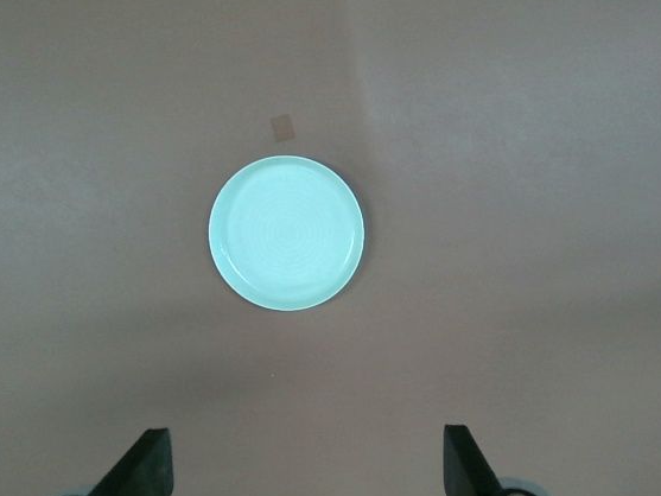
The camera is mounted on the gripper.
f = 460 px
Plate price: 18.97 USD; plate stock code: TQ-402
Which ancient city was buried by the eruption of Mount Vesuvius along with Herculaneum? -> Pompeii was buried by the eruption in AD 79.
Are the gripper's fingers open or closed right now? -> Open
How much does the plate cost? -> 18.97 USD
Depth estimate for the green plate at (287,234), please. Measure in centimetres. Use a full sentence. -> Seen from the camera, the green plate at (287,234) lies at a depth of 56.1 centimetres.
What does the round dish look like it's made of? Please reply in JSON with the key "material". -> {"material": "plastic or glazed ceramic"}
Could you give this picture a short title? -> Lone Turquoise Plate
